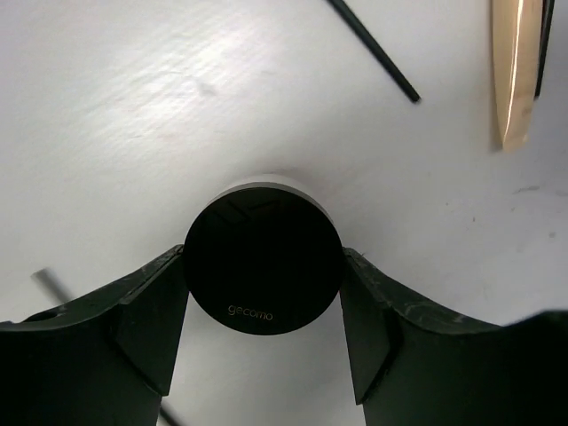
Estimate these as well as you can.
<question>How wide do my fingers need to spread to hold the small black round jar? Reply in plain English.</question>
<answer>The true width of the small black round jar is 6.1cm.</answer>
<question>how far away is the beige tube from the camera in this shot
Reply in plain English.</question>
<answer>From the viewpoint of this photo, the beige tube is 16.9cm away.</answer>
<question>Identify whichever of the thin black stick and the small black round jar lies farther from the camera. Reply in plain English.</question>
<answer>From the camera's viewpoint, the farther of the thin black stick and the small black round jar is the thin black stick.</answer>
